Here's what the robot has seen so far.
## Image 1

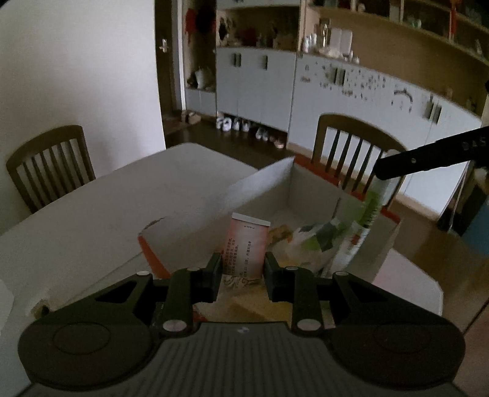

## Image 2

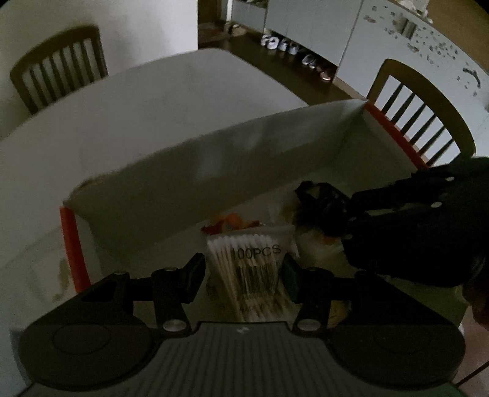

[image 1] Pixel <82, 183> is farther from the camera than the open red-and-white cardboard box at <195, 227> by 68.1 centimeters.
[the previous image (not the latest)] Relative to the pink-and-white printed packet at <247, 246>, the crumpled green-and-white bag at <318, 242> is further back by 16.0 centimeters.
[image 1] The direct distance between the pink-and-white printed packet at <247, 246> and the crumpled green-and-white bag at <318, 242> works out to 19.3 centimeters.
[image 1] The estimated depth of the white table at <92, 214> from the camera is 40.8 centimeters.
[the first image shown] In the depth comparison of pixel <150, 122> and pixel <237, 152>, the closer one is pixel <150, 122>.
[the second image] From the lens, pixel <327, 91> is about 169.1 centimeters away.
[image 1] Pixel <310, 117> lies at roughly 188.2 centimeters from the camera.
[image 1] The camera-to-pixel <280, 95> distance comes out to 195.6 centimeters.
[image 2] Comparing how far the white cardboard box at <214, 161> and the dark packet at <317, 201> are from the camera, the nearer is the white cardboard box.
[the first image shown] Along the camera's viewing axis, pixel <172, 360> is 4.5 centimeters out.
